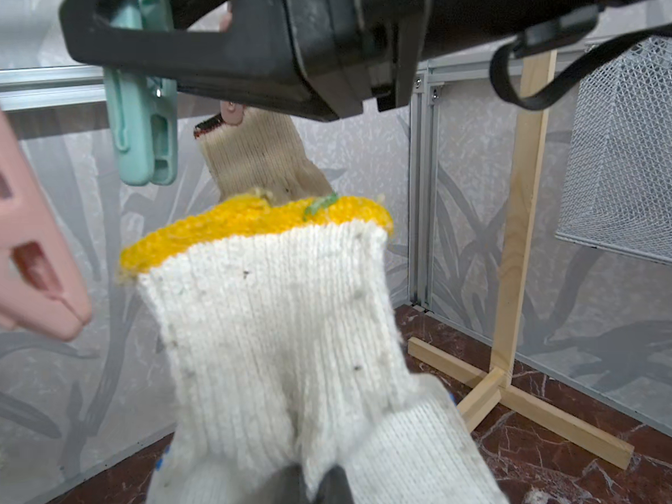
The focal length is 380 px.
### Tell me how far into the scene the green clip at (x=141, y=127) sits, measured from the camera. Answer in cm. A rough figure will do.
12 cm

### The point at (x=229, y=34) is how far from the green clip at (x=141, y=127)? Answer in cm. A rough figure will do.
5 cm

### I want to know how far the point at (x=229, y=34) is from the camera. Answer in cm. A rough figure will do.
9 cm

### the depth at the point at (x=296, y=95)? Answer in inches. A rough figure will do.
4 in

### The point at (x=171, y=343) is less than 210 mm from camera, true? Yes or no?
yes

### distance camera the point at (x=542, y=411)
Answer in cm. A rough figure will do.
45 cm

